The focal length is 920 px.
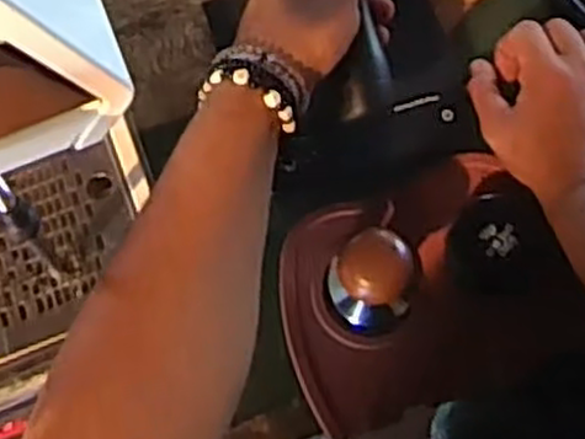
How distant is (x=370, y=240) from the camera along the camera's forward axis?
21.83 inches

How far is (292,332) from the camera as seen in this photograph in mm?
621

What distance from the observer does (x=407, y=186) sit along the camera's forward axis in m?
0.635

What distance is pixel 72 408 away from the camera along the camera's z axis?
41.2cm

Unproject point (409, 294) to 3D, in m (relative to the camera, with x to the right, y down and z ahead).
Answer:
(0.078, 0.049, 0.620)

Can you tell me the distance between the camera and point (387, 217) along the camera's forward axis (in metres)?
0.634

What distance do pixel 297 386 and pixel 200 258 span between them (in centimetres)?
21.5

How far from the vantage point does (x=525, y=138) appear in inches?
23.91

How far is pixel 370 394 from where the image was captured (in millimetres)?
609

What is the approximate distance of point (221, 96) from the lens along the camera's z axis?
1.495 ft

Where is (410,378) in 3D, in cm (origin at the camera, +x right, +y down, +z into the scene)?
(7.7, 10.2, 61.3)

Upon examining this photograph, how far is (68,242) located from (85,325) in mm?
85

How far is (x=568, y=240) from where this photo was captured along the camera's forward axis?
0.583 metres

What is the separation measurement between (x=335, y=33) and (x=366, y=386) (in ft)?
0.802

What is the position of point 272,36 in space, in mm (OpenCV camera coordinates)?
(-10, -97, 475)
